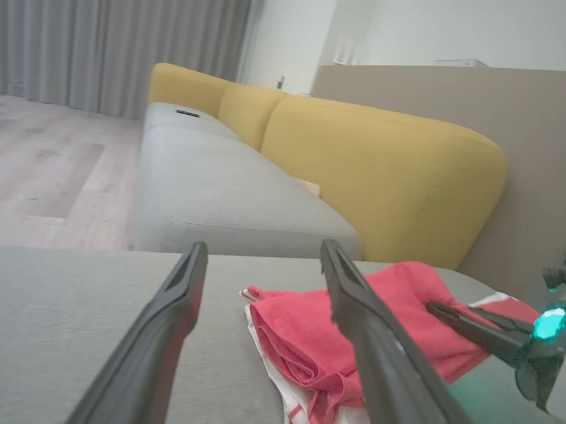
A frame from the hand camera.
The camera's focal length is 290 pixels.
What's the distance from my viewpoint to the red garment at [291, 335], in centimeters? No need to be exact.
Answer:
23 cm
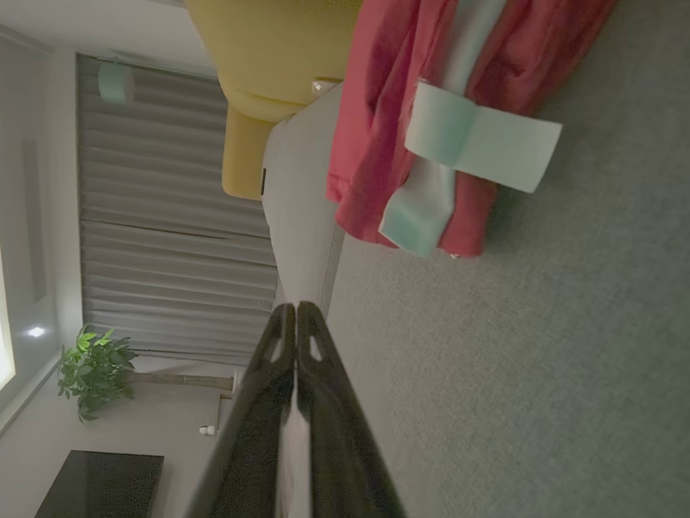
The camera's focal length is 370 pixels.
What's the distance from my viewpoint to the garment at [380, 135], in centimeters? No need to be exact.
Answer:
18 cm
